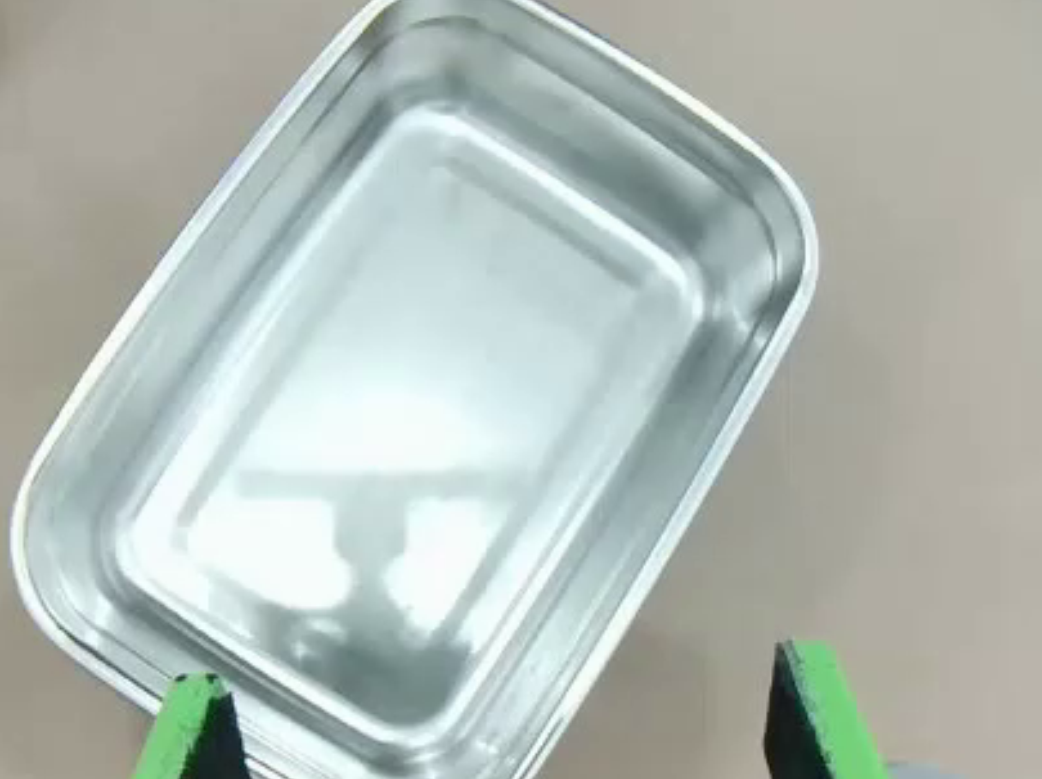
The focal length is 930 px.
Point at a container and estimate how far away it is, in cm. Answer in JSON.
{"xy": [379, 464], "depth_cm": 25.0}
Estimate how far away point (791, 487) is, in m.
0.267
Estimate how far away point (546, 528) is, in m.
0.255
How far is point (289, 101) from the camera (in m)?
0.200
